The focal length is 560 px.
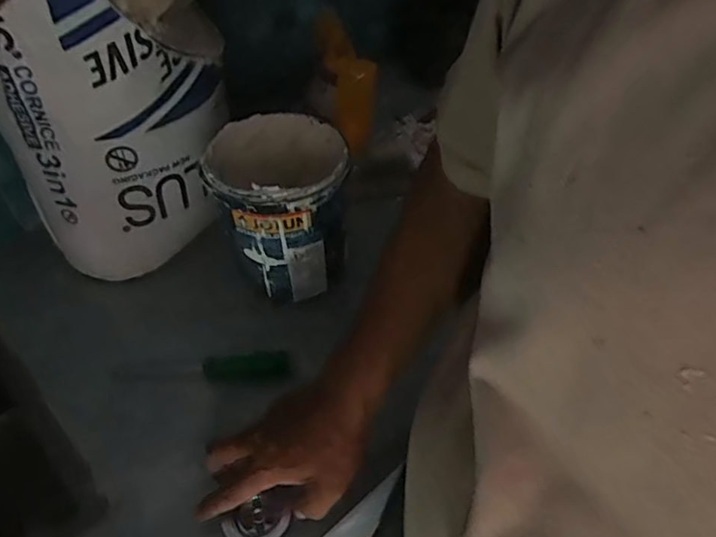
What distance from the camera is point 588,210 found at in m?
0.17

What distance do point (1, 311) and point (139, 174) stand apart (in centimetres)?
25.4

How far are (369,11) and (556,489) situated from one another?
93.8 centimetres

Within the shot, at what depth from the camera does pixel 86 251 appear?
687 millimetres

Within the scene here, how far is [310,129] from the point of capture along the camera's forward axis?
2.122 feet

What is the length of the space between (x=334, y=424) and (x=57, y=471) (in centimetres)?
61.0

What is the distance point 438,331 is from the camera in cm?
45.6

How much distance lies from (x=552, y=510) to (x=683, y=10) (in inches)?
7.17

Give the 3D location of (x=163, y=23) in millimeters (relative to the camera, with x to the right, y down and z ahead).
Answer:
(-184, -231, 553)

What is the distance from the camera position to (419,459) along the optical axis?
29.5cm

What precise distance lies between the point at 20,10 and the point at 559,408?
1.761 ft

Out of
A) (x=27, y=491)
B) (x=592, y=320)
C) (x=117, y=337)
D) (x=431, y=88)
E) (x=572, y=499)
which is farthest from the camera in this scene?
(x=431, y=88)

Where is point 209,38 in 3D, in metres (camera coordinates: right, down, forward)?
(-0.157, -0.244, 0.618)

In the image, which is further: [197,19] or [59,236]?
[59,236]

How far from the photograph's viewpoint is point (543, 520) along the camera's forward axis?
0.733ft

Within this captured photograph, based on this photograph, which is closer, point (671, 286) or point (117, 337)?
point (671, 286)

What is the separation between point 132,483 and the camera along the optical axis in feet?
1.74

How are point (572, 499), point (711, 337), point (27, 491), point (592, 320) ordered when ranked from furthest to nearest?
point (27, 491), point (572, 499), point (592, 320), point (711, 337)

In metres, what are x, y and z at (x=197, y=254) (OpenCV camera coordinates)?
(-0.206, -0.016, 0.733)

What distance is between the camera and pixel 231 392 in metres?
0.59

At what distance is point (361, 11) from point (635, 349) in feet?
3.10

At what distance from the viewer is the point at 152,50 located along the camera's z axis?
0.56m
